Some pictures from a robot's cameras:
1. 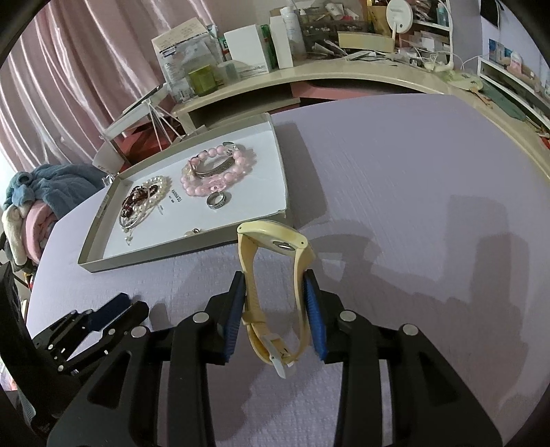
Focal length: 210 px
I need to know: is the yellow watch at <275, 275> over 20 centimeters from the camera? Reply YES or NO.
NO.

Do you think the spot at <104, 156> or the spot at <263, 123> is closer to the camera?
The spot at <263, 123>.

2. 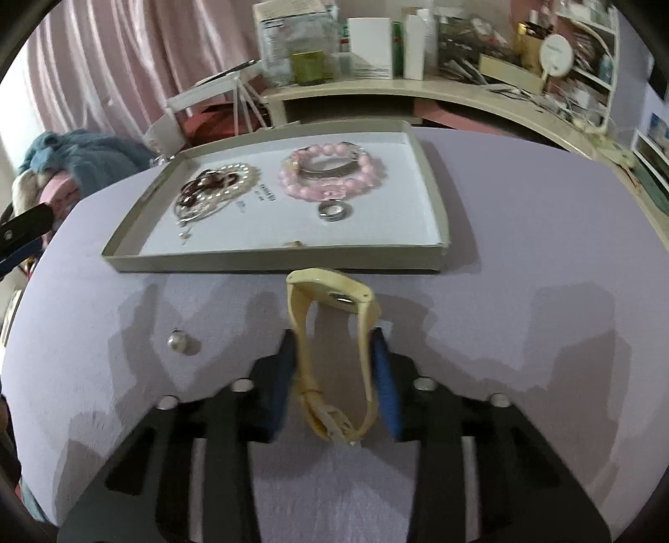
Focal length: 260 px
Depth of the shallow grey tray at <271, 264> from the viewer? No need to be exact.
Around 16 centimeters.

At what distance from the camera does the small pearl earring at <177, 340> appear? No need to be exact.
Around 14 centimeters.

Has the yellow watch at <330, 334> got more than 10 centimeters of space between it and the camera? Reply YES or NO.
YES.

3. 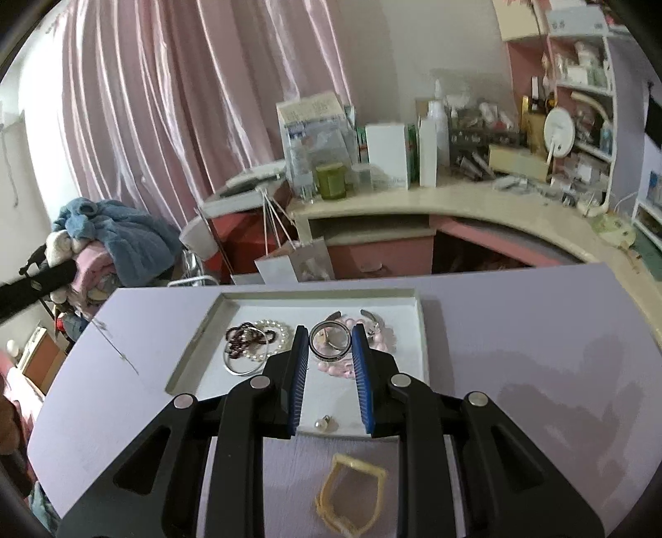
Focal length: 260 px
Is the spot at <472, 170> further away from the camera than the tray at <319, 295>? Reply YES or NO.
YES.

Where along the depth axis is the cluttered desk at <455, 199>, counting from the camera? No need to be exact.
Around 60 centimeters.

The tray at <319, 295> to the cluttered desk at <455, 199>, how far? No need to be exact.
Around 48 centimeters.

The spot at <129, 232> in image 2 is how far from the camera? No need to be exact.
Around 21 centimeters.

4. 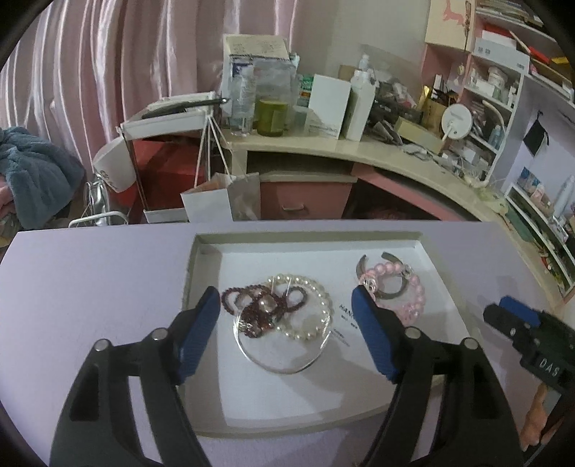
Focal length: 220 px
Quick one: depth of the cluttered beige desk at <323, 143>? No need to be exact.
Around 58 centimeters.

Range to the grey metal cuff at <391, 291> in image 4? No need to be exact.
Around 22 centimeters.

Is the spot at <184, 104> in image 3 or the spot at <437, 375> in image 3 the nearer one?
The spot at <437, 375> in image 3.

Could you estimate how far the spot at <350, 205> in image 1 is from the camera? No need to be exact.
Around 18 centimeters.

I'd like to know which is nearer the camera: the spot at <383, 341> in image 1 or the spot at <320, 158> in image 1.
The spot at <383, 341> in image 1.

